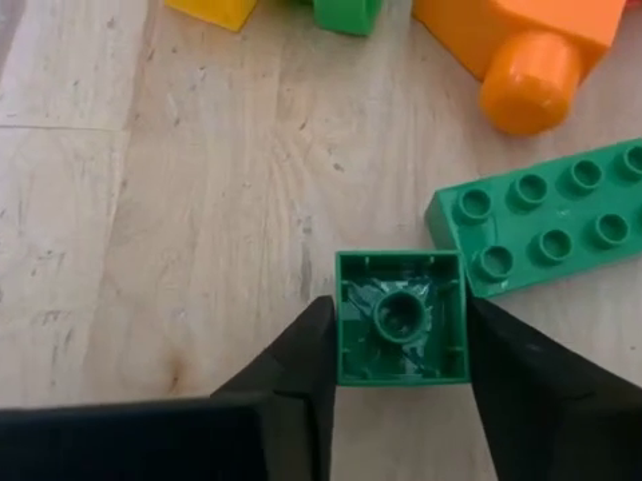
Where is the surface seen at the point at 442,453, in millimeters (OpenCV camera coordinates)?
(33, 58, 114)

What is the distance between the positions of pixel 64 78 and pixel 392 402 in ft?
0.488

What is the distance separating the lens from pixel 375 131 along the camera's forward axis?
14.1cm

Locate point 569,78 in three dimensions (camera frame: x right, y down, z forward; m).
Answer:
(0.069, -0.046, 0.115)

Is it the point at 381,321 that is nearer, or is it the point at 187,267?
the point at 381,321

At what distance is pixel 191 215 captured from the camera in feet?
0.450

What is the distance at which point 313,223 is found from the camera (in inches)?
5.27

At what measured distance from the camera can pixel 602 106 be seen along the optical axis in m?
0.138

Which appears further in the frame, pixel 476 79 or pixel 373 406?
pixel 476 79

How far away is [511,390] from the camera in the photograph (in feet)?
0.243

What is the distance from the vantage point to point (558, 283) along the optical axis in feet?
0.405

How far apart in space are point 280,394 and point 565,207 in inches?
3.57

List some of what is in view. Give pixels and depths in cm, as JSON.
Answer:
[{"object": "flat green eight-stud brick", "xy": [561, 213], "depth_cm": 11.0}, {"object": "small green square brick", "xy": [399, 318], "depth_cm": 10.4}]

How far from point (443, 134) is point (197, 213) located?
82mm

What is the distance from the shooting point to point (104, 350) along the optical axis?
12.8 centimetres

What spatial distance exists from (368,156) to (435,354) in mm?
66

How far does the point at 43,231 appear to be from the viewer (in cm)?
13.9
